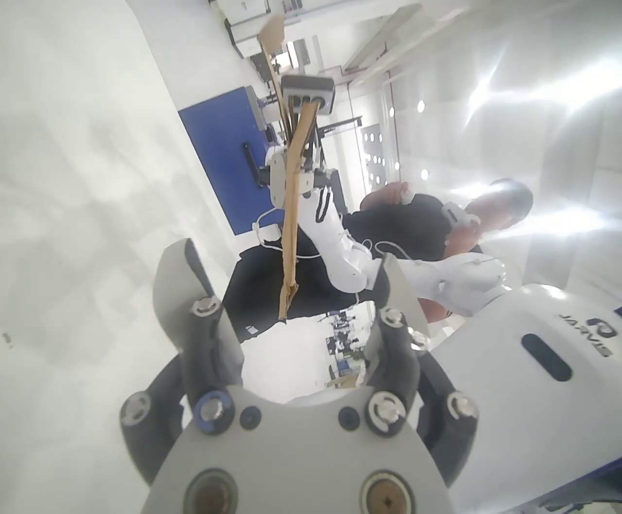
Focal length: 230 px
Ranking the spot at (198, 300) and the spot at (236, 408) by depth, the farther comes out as the spot at (198, 300).
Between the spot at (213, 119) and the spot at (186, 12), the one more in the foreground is the spot at (213, 119).
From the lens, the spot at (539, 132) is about 3399 mm away.
